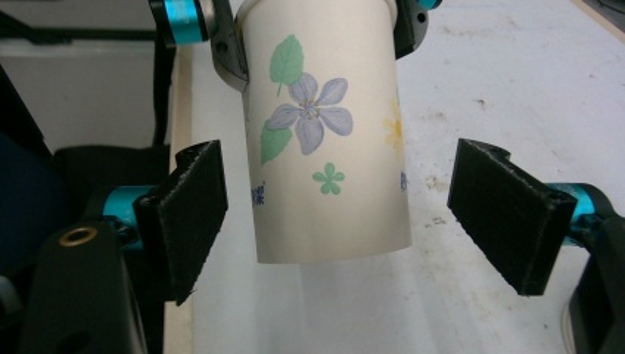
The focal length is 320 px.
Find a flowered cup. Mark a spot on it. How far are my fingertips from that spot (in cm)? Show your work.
Where the fingertips would meet: pixel (337, 195), depth ≈ 11.2 cm
Flowered cup: pixel (322, 105), depth ≈ 9.0 cm
Ahead = object depth − fingertip depth = 9.0 − 11.2 = -2.2 cm
Right of the fingertips ≈ -0.6 cm
Down from the fingertips ≈ -2.6 cm
Total distance = √(ahead² + right² + down²) = √((-2.2)² + (-0.6)² + (-2.6)²) = 3.5 cm
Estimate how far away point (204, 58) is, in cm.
29.6
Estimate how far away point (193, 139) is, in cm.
24.1
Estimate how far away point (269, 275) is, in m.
0.19
